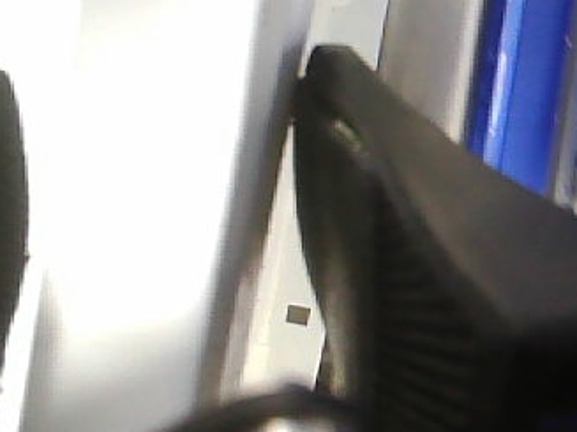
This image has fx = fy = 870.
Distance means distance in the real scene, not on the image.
What's the distance between the spot at 337,339 and the spot at 429,279? Roughly 40 millimeters
What's the distance between the spot at 307,20 and the spot at 247,85? Roughly 28 millimeters
What's the distance between the spot at 323,274 and the spot at 569,219? Roughly 45 millimeters
In this image, which is closer: the spot at 429,279 or the spot at 323,274? The spot at 429,279
Distance of the spot at 569,219 from the lens? Roughly 76 millimeters
Camera distance of the spot at 344,73? Roughly 113 millimeters
